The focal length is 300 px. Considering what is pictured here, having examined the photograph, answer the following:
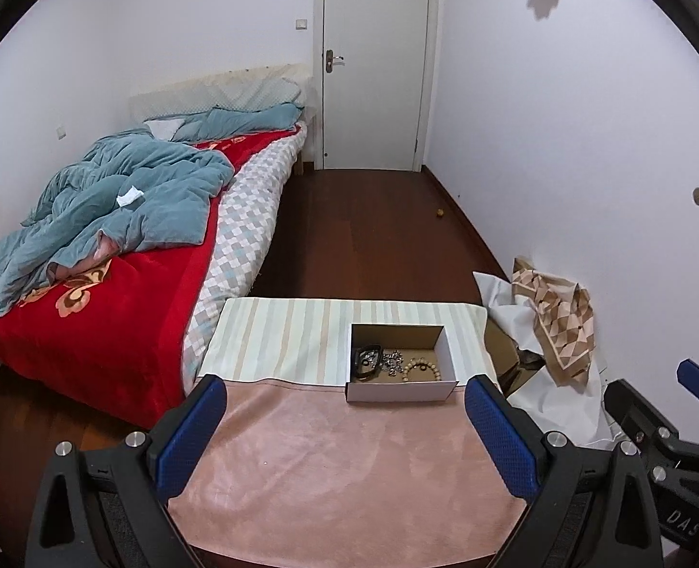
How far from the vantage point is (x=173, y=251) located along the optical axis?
692 mm

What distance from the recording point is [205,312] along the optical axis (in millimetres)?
576

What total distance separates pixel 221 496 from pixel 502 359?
919 millimetres

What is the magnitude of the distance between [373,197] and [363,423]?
71.26 inches

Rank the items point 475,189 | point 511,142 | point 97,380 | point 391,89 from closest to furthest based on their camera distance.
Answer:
point 97,380, point 511,142, point 475,189, point 391,89

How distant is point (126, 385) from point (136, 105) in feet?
8.14

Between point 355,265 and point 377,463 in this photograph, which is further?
point 355,265

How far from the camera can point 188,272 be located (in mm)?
629

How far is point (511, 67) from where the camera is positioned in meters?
0.98

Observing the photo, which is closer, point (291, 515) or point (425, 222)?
point (291, 515)

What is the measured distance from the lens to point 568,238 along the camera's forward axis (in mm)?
869

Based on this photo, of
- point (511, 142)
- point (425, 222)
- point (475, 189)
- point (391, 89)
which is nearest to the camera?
point (511, 142)

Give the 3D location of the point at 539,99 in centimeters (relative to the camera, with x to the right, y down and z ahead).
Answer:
(80.5, -78.7, 87.7)

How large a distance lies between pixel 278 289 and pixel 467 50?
1856 millimetres

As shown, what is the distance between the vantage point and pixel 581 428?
2.017 feet

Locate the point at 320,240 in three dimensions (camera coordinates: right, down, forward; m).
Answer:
(-0.158, -0.239, 1.624)

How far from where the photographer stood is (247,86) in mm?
1774

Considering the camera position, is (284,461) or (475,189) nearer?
(284,461)

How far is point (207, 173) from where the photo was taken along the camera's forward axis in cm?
87.7

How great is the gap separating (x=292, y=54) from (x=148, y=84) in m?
1.26

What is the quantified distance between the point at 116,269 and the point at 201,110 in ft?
6.15

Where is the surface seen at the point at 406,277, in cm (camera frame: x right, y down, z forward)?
(27.8, -3.2, 142.3)

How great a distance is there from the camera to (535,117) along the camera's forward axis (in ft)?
3.07
